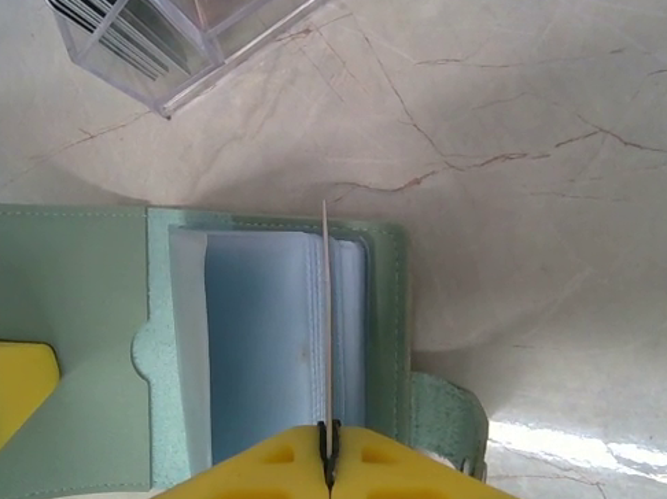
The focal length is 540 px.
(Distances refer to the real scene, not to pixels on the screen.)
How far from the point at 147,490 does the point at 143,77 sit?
0.143m

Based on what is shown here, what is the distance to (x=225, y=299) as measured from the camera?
0.445 feet

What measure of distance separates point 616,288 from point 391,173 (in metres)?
0.062

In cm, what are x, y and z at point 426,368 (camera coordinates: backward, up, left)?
(-15.1, -3.3, -2.6)

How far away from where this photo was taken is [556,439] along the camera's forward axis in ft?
0.451

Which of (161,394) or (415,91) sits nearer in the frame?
(415,91)

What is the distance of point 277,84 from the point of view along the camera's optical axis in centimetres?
16.1

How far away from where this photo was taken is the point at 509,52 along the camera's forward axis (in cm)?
13.1

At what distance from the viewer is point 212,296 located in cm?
13.7

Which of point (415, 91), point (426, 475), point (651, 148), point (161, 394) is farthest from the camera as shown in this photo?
point (161, 394)

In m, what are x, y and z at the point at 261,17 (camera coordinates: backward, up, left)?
(-0.160, 0.069, 0.021)

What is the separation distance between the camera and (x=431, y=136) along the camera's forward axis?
0.466 feet

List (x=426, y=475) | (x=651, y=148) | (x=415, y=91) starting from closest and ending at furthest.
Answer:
(x=426, y=475) < (x=651, y=148) < (x=415, y=91)

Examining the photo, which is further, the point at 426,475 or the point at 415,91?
the point at 415,91

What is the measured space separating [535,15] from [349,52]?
1.91 inches

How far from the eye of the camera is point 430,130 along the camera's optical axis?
0.466ft

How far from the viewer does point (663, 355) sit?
0.124 meters

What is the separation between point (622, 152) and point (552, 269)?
31 mm

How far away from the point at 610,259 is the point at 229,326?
0.093m

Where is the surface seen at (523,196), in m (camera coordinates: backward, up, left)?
(-0.134, 0.013, -0.047)

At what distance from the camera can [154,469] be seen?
192mm

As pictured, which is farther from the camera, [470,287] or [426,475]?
[470,287]

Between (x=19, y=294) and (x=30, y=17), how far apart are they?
0.108 m
